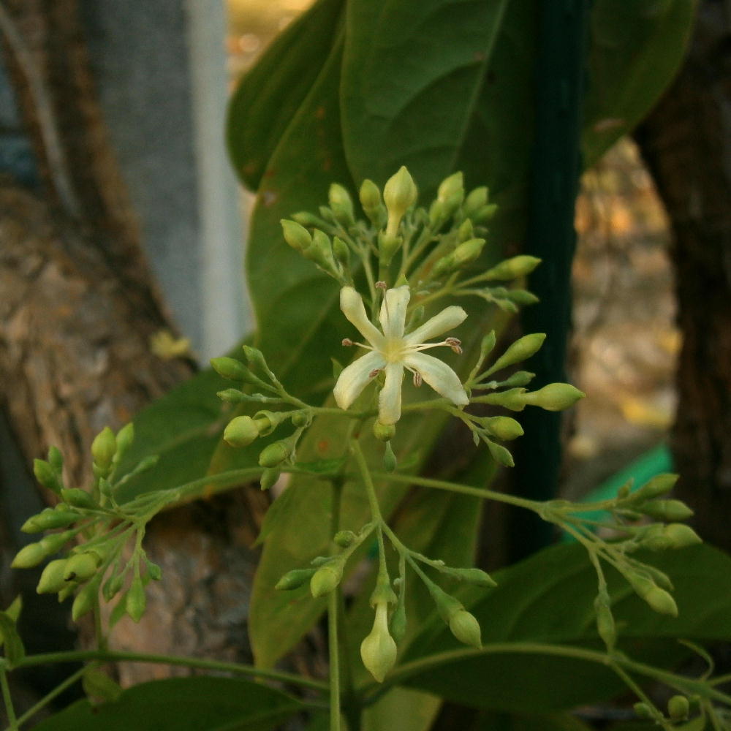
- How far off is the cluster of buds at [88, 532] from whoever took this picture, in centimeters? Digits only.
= 17.6
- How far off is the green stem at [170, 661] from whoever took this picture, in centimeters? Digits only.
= 17.8
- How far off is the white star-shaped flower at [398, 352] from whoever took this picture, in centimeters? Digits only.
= 15.8
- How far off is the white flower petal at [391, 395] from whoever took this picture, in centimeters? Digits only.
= 15.2
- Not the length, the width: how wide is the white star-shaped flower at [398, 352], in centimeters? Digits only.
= 1.8
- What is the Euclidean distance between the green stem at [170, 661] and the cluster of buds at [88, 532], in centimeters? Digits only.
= 2.1
